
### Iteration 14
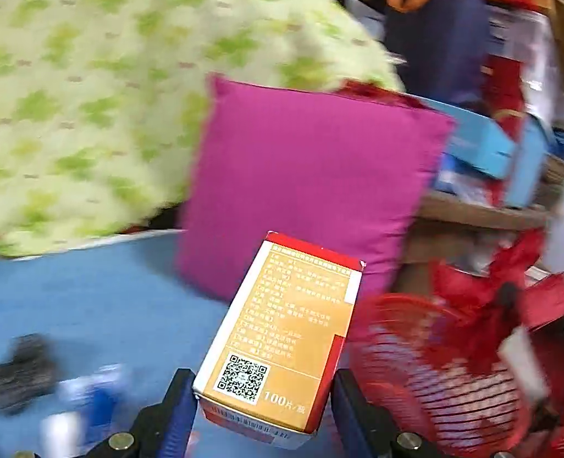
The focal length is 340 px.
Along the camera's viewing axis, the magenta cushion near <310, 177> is 0.445 metres out.
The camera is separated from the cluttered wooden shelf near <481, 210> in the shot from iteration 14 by 0.657 metres.
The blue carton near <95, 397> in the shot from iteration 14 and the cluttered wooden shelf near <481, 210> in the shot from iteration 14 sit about 0.763 metres from each other.

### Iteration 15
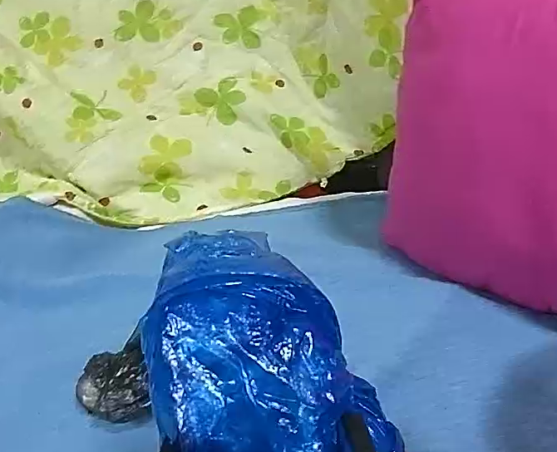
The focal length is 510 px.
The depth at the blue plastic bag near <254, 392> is 0.104 metres.
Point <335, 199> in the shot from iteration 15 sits 0.884 metres from the camera.
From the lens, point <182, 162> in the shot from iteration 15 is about 0.903 metres away.

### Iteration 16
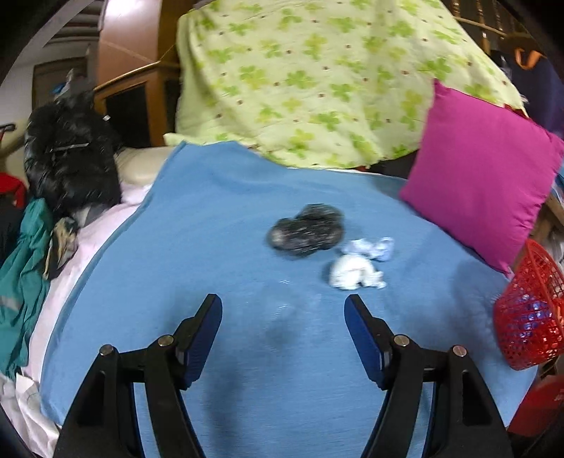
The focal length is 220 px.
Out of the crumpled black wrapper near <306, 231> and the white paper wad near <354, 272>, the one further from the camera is the crumpled black wrapper.

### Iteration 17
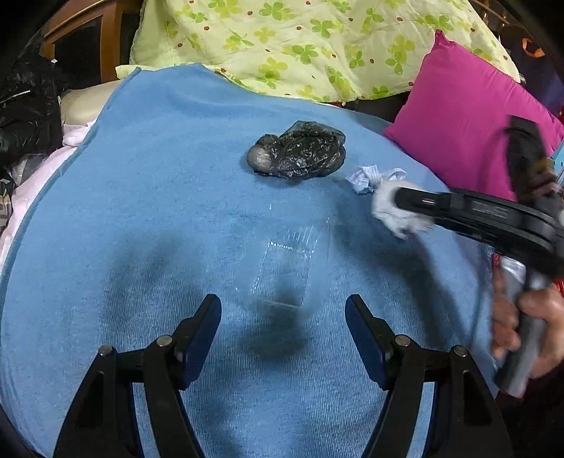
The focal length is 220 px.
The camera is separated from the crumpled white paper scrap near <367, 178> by 0.233 metres.
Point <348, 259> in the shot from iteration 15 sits 0.624 metres from the camera.
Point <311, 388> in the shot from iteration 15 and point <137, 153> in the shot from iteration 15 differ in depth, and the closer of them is point <311, 388> in the shot from iteration 15.
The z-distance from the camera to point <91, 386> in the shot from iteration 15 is 0.381 metres.
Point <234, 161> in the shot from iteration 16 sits 0.572 metres from the camera.
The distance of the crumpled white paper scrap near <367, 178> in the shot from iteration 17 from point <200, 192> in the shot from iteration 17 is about 0.189 metres.
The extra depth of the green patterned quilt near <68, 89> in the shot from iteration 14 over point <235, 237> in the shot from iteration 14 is 0.277 metres.
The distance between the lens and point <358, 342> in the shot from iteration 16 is 0.091 metres.
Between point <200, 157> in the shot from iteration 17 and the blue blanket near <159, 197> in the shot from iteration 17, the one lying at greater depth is point <200, 157> in the shot from iteration 17.
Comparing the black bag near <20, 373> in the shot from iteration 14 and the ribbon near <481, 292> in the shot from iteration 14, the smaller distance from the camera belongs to the ribbon.
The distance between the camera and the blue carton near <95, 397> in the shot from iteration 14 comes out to 0.232 metres.
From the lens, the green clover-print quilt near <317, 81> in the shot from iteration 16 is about 0.739 metres away.
